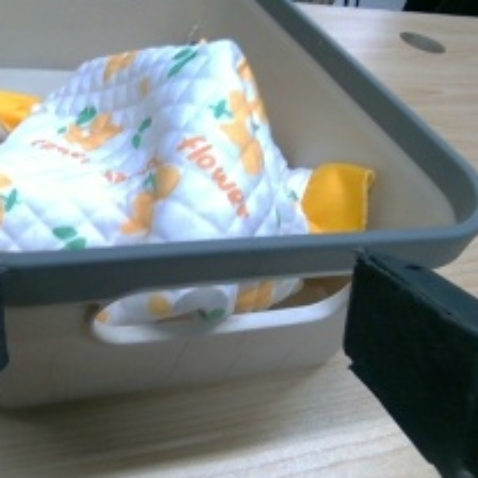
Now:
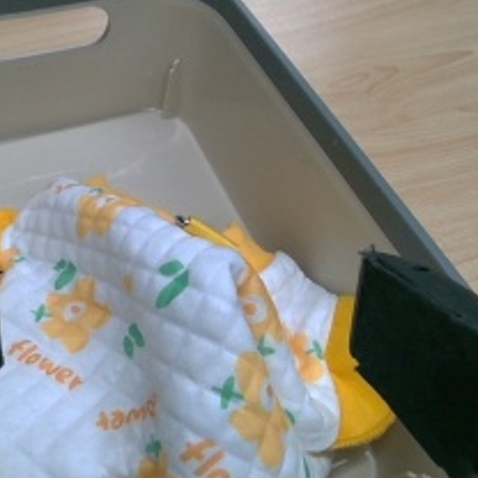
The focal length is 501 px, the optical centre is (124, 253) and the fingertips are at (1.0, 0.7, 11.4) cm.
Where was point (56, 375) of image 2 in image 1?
[71, 155]
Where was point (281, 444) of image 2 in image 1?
[260, 163]
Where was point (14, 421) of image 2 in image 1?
[32, 166]
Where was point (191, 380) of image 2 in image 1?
[191, 104]
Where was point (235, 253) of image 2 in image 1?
[235, 43]
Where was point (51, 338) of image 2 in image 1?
[70, 142]
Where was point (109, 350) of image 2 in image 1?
[118, 148]
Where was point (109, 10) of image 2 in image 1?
out of view
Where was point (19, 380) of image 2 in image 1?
[39, 153]
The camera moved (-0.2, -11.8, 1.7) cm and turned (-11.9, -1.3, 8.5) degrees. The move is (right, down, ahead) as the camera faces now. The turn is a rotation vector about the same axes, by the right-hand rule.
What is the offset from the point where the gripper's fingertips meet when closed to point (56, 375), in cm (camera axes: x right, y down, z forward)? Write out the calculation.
Match in image 1: (71, 155)
Lens distortion: small
With the camera's turn undone = (71, 155) rotated by (11.9, 1.3, -8.5) degrees = (57, 50)
Shift in y = 50 − 375 = -325 px
Pixels from centre = 50 − 253 = -203 px
Depth = (focal length × move down − pixels from centre × move ahead) ÷ shift = (501 × (-11.8) − (-203) × 1.7) ÷ (-325) = (-5911.8 − (-345.1)) ÷ (-325) = -5566.7 ÷ (-325) = 17.1 cm
Right of the camera = (x − centre x) × depth ÷ focal length = (56 − 124) × 17.1 ÷ 501 = -2.3 cm
Down from the camera = (y − centre y) × depth ÷ focal length = (375 − 253) × 17.1 ÷ 501 = 4.2 cm
Offset = (right, down, depth) − fingertips = (-2.3, 4.2, 17.1) − (1.0, 0.7, 11.4) = (-3.3, 3.5, 5.7) cm
Between the fingers? no
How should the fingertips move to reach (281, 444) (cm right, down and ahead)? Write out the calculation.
Match in image 1: (260, 163)
Lens distortion: small
With the camera's turn undone = (260, 163) rotated by (11.9, 1.3, -8.5) degrees = (258, 27)
Shift in y = 27 − 444 = -417 px
Pixels from centre = 27 − 253 = -226 px
Depth = (focal length × move down − pixels from centre × move ahead) ÷ shift = (501 × (-11.8) − (-226) × 1.7) ÷ (-417) = (-5911.8 − (-384.2)) ÷ (-417) = -5527.6 ÷ (-417) = 13.3 cm
Right of the camera = (x − centre x) × depth ÷ focal length = (281 − 124) × 13.3 ÷ 501 = 4.2 cm
Down from the camera = (y − centre y) × depth ÷ focal length = (444 − 253) × 13.3 ÷ 501 = 5.1 cm
Offset = (right, down, depth) − fingertips = (4.2, 5.1, 13.3) − (1.0, 0.7, 11.4) = (3.2, 4.4, 1.9) cm
Between the fingers? no
